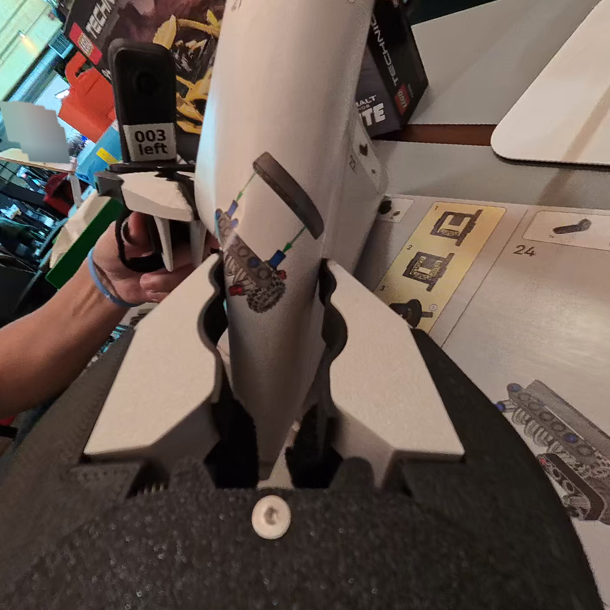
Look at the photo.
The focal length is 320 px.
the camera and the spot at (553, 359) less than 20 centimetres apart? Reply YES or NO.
YES

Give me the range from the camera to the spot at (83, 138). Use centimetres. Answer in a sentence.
The range from the camera to the spot at (83, 138) is 213.0 centimetres.

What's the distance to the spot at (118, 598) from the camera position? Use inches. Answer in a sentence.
Looking through the camera, the spot at (118, 598) is about 1.6 inches away.

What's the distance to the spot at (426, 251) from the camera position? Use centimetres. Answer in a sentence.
The depth of the spot at (426, 251) is 22.5 centimetres.

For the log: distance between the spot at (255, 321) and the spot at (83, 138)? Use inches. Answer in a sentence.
The spot at (255, 321) and the spot at (83, 138) sit about 110.8 inches from each other.

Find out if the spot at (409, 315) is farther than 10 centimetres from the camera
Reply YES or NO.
YES

